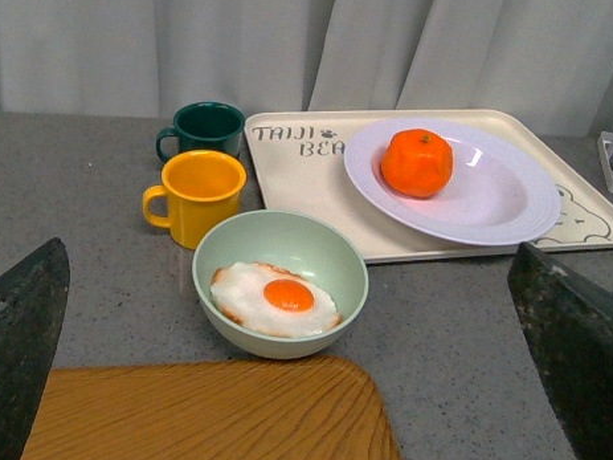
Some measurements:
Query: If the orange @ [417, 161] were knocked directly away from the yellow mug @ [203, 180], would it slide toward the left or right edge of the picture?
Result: Right
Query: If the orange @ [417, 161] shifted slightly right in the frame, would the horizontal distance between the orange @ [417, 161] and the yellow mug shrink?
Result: No
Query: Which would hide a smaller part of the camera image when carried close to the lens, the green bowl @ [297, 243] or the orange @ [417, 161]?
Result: The orange
